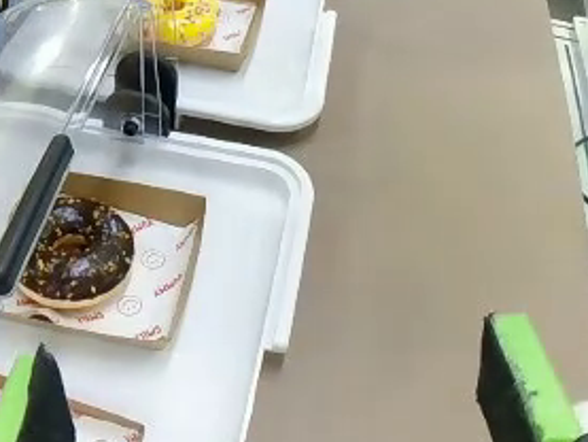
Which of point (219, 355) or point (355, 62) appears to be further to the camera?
point (355, 62)

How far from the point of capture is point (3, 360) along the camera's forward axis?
503mm

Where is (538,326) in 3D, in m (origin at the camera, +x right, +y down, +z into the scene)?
(0.216, 0.095, 0.656)

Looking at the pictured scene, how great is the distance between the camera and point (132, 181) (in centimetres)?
61.9

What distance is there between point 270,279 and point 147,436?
17.2cm

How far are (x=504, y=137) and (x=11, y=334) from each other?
0.553 m

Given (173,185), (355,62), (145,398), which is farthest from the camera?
(355,62)

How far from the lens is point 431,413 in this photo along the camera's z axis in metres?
0.577

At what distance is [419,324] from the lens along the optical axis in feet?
2.064

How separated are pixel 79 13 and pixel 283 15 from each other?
36.1cm

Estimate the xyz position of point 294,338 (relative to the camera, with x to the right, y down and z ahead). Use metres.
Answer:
(0.001, 0.091, 0.590)

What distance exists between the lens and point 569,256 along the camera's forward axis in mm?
723

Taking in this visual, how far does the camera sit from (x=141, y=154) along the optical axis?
2.182ft

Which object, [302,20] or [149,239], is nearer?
[149,239]

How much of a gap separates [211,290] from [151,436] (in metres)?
0.134

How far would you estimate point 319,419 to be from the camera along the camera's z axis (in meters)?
0.549

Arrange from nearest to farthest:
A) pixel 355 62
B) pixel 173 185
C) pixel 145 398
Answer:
pixel 145 398 → pixel 173 185 → pixel 355 62

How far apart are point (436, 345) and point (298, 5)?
0.463 metres

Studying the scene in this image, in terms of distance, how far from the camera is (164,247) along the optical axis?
1.965 feet

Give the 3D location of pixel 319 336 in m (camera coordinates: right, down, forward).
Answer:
(0.021, 0.090, 0.596)

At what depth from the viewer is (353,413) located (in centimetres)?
55.9

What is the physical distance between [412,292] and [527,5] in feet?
1.906

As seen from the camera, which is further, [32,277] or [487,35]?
[487,35]
